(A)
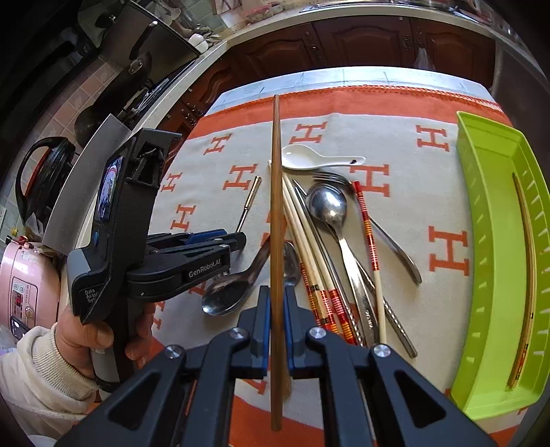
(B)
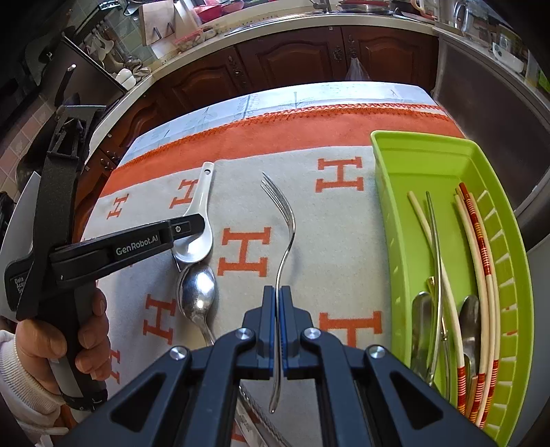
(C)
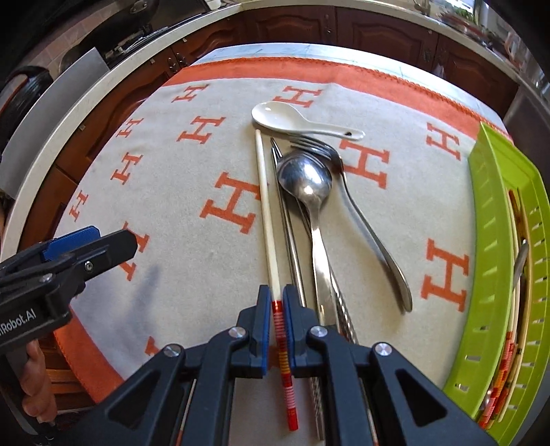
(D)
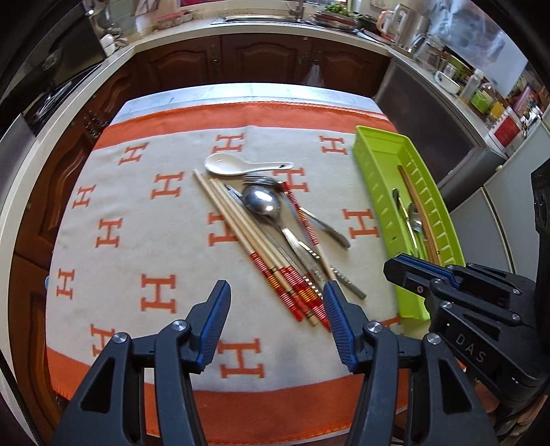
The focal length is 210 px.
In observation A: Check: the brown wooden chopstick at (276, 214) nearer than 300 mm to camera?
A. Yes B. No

A

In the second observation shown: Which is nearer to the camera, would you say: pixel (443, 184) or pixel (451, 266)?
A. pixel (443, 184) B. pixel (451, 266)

B

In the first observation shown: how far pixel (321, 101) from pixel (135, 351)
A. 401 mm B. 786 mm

A

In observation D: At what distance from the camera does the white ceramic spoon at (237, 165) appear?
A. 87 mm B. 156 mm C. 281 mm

C

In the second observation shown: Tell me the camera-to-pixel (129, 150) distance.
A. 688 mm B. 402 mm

B

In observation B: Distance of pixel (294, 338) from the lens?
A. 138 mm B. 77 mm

B

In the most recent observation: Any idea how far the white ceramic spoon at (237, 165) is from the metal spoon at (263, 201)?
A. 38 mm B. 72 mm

B

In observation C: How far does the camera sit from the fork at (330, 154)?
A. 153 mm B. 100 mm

A

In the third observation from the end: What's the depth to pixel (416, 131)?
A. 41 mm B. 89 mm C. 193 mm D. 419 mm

C

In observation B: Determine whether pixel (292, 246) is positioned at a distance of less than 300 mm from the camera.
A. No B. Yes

B

